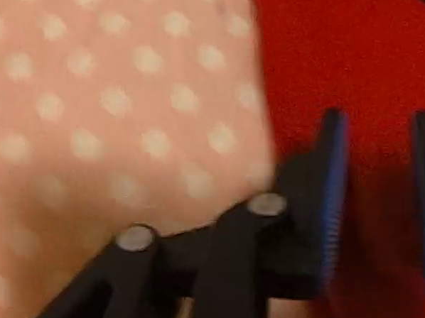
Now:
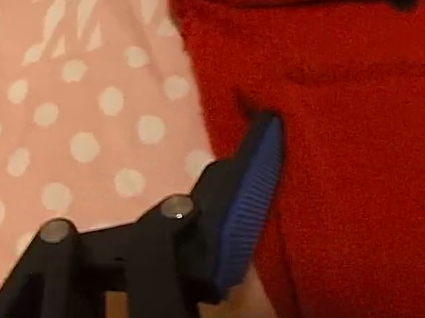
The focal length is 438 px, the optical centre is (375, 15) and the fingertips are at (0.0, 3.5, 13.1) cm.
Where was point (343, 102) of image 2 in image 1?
[372, 75]
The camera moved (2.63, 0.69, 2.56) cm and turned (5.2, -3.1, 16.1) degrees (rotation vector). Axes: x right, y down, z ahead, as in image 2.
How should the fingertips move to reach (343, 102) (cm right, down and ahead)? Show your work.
In image 1: (372, 75)
Lens distortion: small
Corrected for the turn = (372, 75) rotated by (-5.2, 3.1, -16.1) degrees = (418, 111)
Disparity in x = 418 - 343 = 75 px
Pixels from centre = 418 - 375 = 43 px
Depth = (focal length * move right - pixels from centre * move ahead) / disparity = (438 * 2.63 - 43 * 2.56) / 75 = (1151.94 - 110.08) / 75 = 1041.86 / 75 = 13.9 cm
Right of the camera = (x - centre x) * depth / focal length = (343 - 375) * 13.9 / 438 = -1.0 cm
Down from the camera = (y - centre y) * depth / focal length = (102 - 15) * 13.9 / 438 = 2.8 cm
From the fingertips = (right, down, depth) - fingertips = (-1.0, 2.8, 13.9) - (0.0, 3.5, 13.1) = (-1.0, -0.7, 0.8) cm
Between the fingers? maybe
